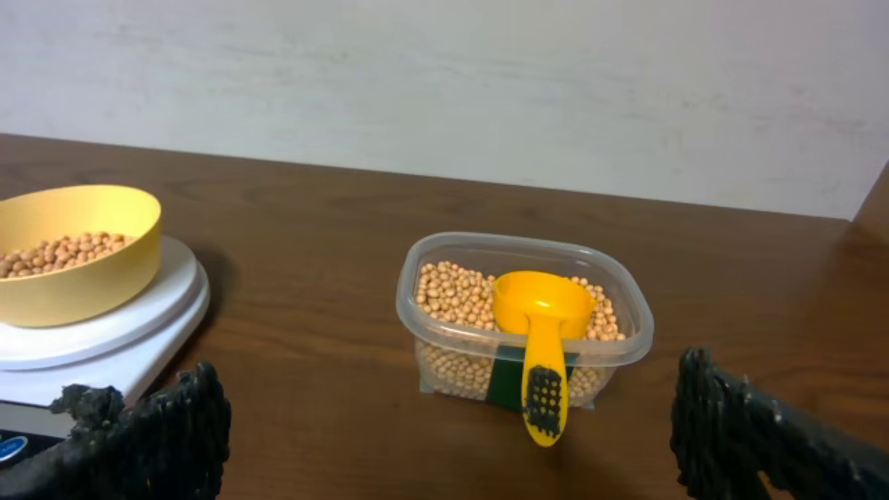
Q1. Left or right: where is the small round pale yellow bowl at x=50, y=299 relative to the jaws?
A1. left

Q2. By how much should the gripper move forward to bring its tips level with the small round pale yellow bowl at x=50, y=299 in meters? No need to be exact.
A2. 0.14m

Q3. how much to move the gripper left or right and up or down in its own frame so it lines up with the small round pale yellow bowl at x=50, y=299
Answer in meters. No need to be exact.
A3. left 0.22m, down 0.06m

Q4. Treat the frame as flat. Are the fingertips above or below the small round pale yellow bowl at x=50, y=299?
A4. below

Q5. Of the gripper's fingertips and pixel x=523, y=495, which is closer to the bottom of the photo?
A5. pixel x=523, y=495

